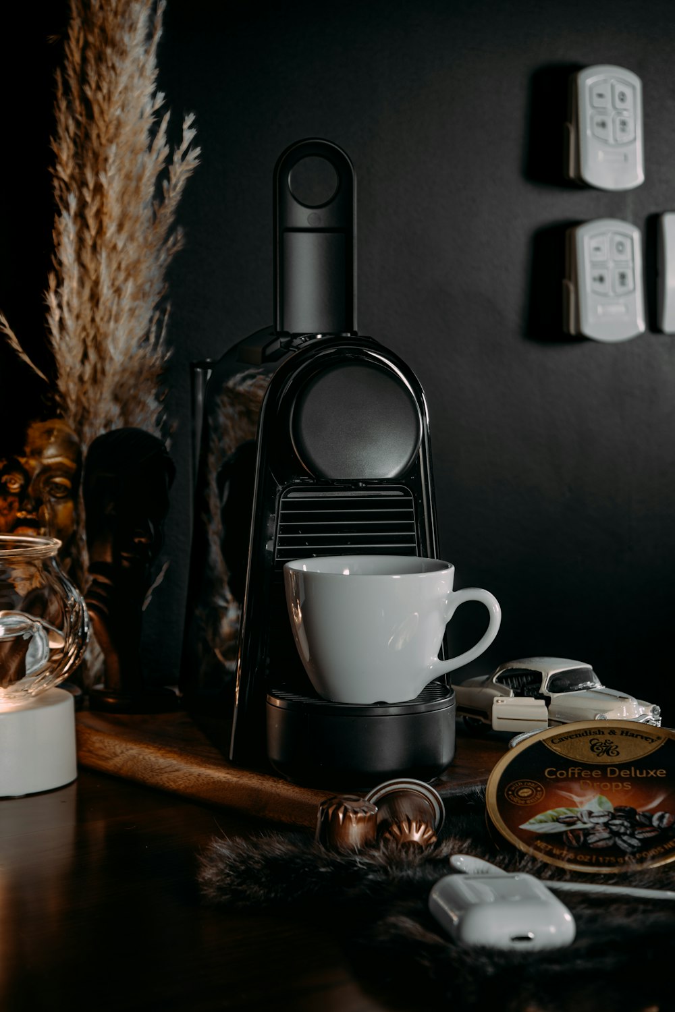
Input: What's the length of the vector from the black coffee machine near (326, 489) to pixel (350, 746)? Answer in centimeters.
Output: About 13.5 centimeters
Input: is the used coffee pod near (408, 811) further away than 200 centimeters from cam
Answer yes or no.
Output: No
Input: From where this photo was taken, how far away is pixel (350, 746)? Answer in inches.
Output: About 27.1 inches
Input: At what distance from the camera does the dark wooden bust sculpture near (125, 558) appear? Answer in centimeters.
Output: About 85.0 centimeters
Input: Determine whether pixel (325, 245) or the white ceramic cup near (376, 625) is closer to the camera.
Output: The white ceramic cup near (376, 625)
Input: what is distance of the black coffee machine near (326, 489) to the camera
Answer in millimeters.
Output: About 763 millimeters
